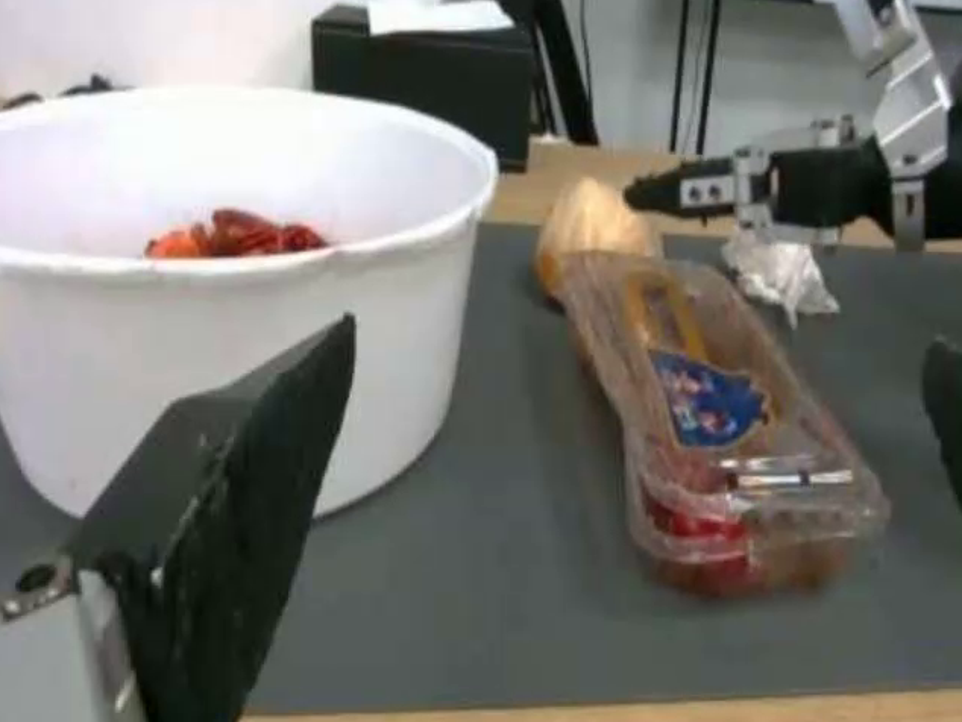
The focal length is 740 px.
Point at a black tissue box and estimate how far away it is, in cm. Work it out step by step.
Pixel: (471, 78)
Edge pixels: (312, 72), (529, 100)
Size in pixels = √((529 - 312)² + (100 - 72)²) = 219 px
Real size ≈ 19.5 cm
Depth = focal length × real size / size in pixels = 740 × 19.5 / 219 = 65.9 cm
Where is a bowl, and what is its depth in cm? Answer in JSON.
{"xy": [35, 204], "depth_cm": 32.2}
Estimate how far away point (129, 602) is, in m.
0.07
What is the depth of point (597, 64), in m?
3.22
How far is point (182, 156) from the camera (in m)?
0.39
